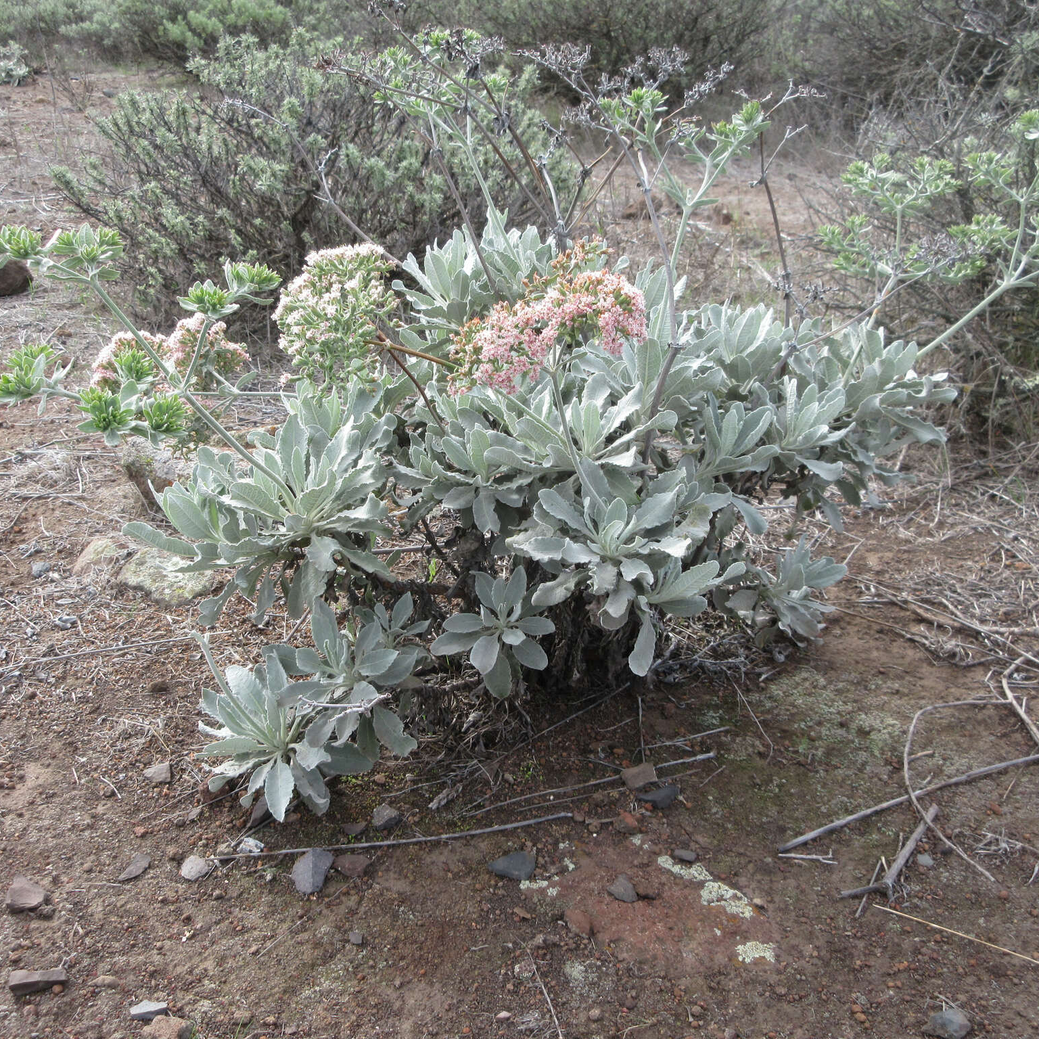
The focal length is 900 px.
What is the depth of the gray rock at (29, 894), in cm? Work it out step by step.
Edges: (5, 895), (48, 895)
True size ≈ 9.7 cm
Apparent size = 48 - 5 = 43 px
Distance = focal length × true size / apparent size = 900 × 9.7 / 43 = 203.0 cm
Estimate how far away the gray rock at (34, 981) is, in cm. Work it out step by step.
Edges: (7, 984), (68, 977)
True size ≈ 12.6 cm
Apparent size = √((68 - 7)² + (984 - 977)²) = 61 px
Distance = focal length × true size / apparent size = 900 × 12.6 / 61 = 185.9 cm
